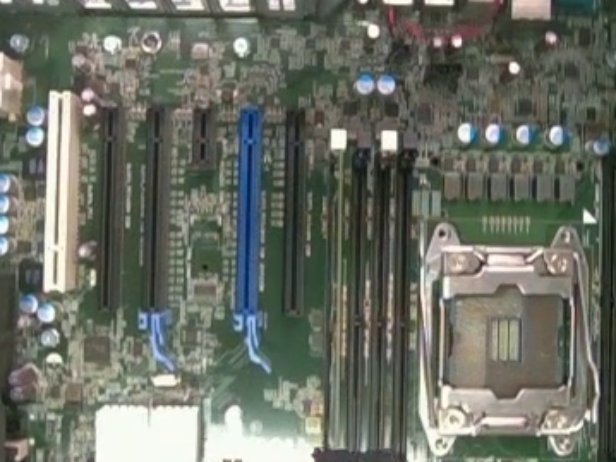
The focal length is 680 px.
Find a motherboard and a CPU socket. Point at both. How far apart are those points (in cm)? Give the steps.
Motherboard: at (292, 239), depth ~ 30.3 cm
CPU socket: at (505, 315), depth ~ 30.3 cm
Offset in the image plane ~ 10.1 cm
Depth offset = 30.3 - 30.3 = 0.0 cm
Straight-line distance = sqrt(offset in the image plane**2 + depth offset**2) = sqrt(10.1**2 + 0.0**2) = 10.1 cm
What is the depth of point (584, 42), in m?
0.31
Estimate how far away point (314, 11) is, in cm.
30.1
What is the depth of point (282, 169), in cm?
30.5
